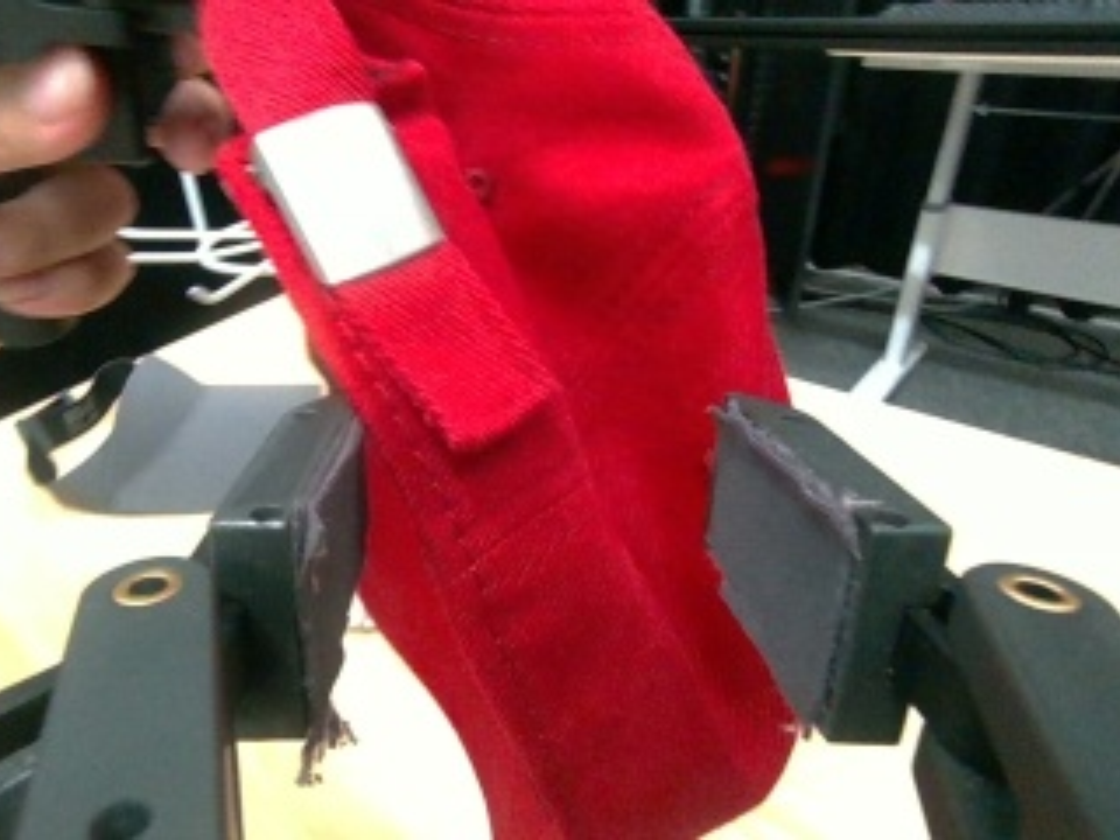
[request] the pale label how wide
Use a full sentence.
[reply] The pale label has a width of 2.1 cm.
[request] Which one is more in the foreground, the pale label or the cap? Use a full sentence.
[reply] When the pale label and the cap are compared by distance to the camera, the closer is the pale label.
